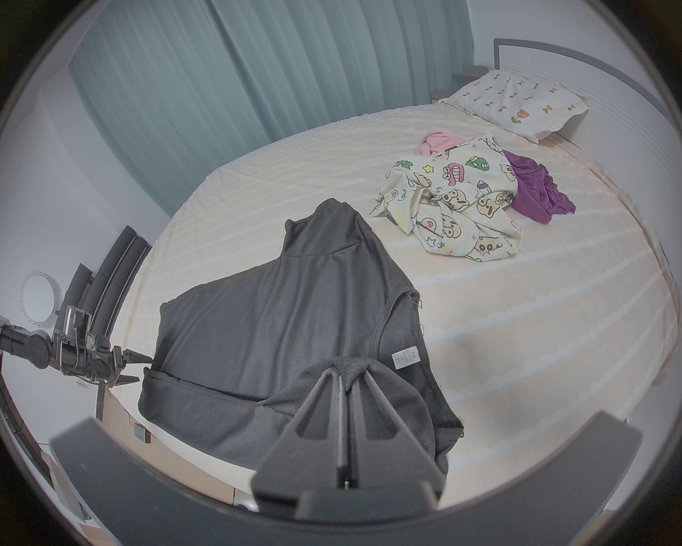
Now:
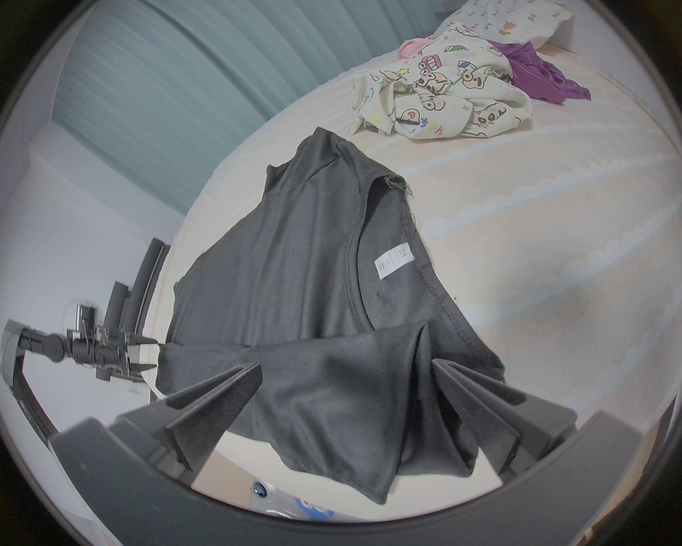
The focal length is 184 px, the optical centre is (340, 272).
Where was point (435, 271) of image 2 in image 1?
[431, 368]
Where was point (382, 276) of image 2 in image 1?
[397, 367]
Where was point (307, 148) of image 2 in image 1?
[332, 219]
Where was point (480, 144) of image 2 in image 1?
[475, 267]
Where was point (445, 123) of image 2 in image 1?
[456, 248]
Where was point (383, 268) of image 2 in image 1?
[398, 362]
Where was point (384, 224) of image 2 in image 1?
[400, 327]
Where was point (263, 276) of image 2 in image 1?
[289, 342]
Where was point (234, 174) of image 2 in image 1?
[235, 196]
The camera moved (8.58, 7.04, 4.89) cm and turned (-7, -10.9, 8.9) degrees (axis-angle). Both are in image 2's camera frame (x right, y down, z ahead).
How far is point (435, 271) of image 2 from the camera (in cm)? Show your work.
Same point in image 1: (431, 368)
Lens distortion: too large to triangulate
Depth by eye ≈ 12.9 cm
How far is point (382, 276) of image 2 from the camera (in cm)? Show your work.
Same point in image 1: (397, 367)
Lens distortion: too large to triangulate
Depth by eye ≈ 14.3 cm
